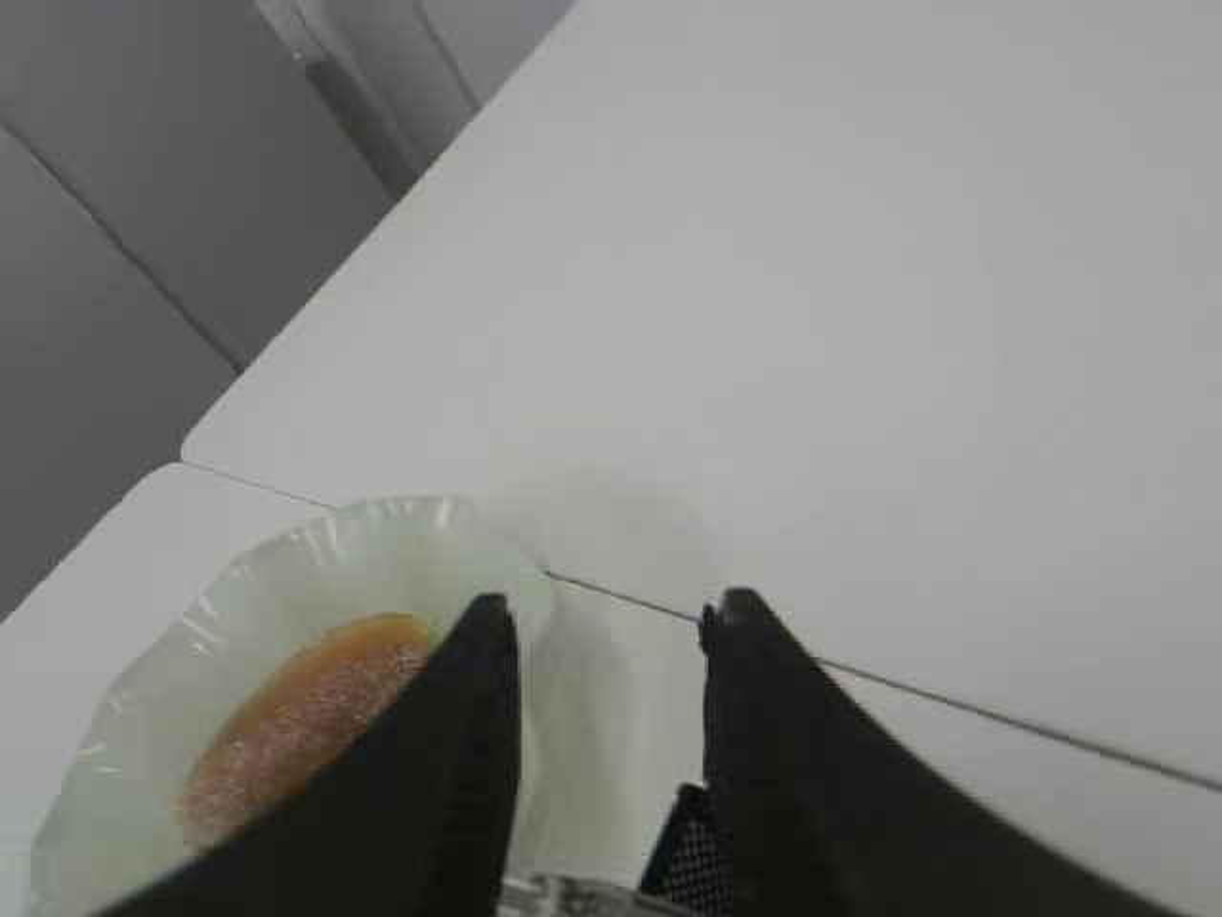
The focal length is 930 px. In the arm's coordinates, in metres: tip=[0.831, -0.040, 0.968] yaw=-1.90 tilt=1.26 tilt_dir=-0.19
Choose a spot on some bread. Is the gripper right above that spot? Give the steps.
Bread: at (329, 692)
Going straight down, the gripper lands: below the image
Offset right in the image ≈ -0.172 m
Offset up in the image ≈ 0.109 m
Image right, in the arm's axes = (cos(yaw), sin(yaw)) = (cos(-1.90), sin(-1.90)) = (-0.323, -0.946)
Image up, in the arm's axes = (-sin(yaw), cos(yaw)) = (0.946, -0.323)
Move = offset right × image right + offset up × image up = -0.172 × (-0.323, -0.946) + 0.109 × (0.946, -0.323) = (0.159, 0.128) m
Target = tip + move = (0.831, -0.040) + (0.159, 0.128) = (0.990, 0.088) m
Length of the move = √(0.159² + 0.128²) = 0.204 m
Lined up (within 0.02 m)? 0.204 ≥ 0.02, so no
